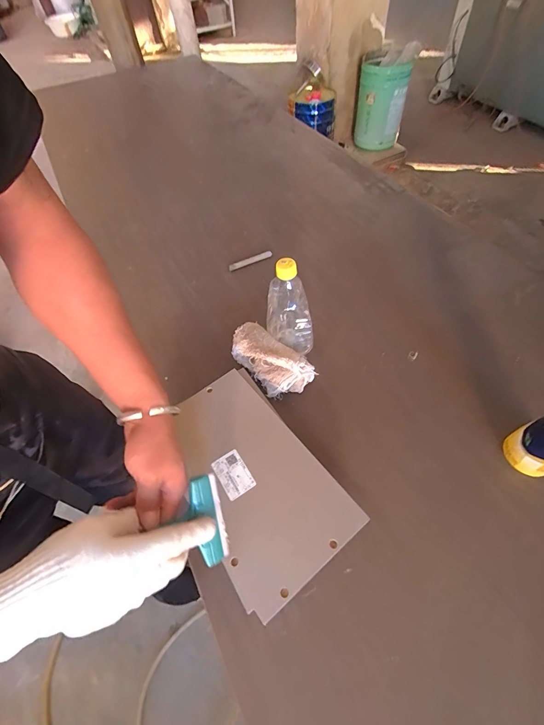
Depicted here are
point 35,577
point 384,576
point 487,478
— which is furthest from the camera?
point 487,478

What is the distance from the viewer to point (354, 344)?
0.637 metres

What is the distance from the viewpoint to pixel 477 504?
0.470m

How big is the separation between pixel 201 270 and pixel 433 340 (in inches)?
20.26

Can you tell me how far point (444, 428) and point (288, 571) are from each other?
0.329 meters

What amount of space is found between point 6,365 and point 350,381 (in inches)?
21.88

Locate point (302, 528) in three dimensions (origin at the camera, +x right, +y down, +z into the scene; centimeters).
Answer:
(3.8, 20.9, 41.7)

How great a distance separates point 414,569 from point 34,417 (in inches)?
22.98

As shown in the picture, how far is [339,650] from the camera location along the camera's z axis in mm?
391

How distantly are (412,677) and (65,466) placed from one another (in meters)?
0.599

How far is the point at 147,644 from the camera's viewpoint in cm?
89.4

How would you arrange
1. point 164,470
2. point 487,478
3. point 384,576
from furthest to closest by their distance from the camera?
point 487,478, point 384,576, point 164,470

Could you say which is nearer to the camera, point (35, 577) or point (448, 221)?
point (35, 577)

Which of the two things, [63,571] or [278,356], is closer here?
[63,571]

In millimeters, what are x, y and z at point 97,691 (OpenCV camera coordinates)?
(-445, 840, 842)

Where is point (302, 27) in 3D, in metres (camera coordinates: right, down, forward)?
(0.162, -1.798, 1.771)

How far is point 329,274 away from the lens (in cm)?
74.6

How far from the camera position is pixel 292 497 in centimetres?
43.9

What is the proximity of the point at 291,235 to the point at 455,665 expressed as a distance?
2.608ft

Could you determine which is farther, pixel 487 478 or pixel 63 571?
pixel 487 478

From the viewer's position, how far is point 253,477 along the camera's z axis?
17.78 inches

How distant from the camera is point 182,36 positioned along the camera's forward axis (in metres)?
1.577

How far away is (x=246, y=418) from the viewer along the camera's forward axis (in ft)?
1.659
